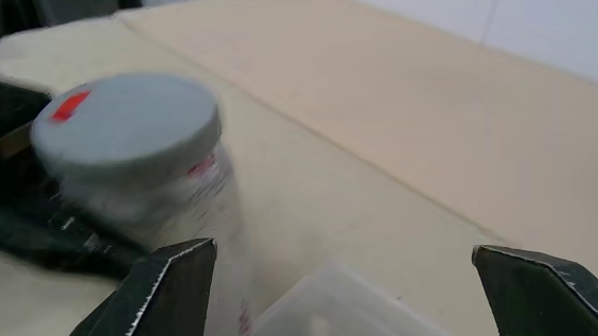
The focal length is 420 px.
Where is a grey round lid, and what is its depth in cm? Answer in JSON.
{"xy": [129, 128], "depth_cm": 11.4}
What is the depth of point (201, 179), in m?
0.123
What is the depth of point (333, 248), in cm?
29.0
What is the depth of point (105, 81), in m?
0.129
